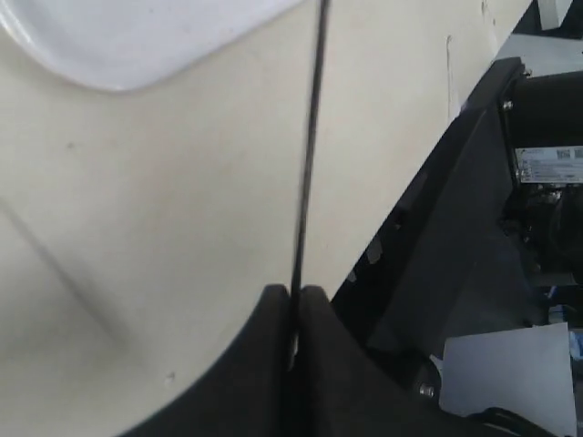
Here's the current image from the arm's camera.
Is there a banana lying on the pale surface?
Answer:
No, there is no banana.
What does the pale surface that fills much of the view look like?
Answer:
It is a smooth, cream-coloured tabletop with a few small marks on it.
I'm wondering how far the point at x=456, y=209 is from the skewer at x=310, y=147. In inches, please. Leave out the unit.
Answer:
8.5
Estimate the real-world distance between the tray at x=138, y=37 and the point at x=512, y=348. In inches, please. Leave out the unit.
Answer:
10.9
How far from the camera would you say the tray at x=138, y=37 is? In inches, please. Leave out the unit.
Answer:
5.9
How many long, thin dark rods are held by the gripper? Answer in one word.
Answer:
One
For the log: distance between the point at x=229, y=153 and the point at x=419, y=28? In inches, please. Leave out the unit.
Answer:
8.0
